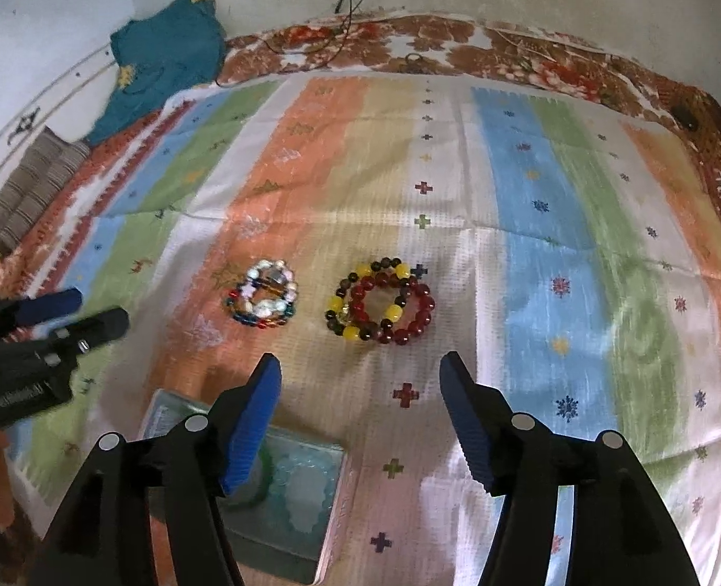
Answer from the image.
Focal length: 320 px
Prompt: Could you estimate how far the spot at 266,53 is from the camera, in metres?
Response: 0.661

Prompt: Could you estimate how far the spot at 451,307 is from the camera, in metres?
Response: 0.271

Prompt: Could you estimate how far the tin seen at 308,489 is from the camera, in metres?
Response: 0.200

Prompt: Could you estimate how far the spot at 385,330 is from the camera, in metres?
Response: 0.260

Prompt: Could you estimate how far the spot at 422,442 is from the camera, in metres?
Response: 0.212

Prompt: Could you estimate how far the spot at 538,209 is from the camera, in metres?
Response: 0.323

